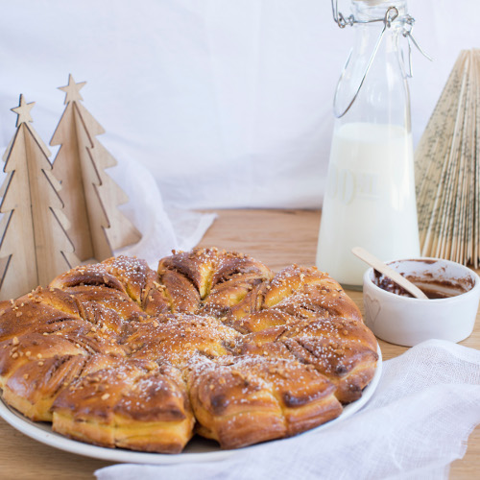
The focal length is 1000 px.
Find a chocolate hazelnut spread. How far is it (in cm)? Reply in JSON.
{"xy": [425, 285], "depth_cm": 87.7}
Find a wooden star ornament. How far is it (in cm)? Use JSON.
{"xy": [72, 90], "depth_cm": 96.6}
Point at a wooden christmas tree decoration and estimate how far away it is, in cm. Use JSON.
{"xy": [88, 182], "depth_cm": 99.7}
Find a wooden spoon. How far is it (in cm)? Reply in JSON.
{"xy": [388, 272], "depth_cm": 85.2}
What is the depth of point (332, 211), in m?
0.93
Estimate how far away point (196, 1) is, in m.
1.08
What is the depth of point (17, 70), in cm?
109.7
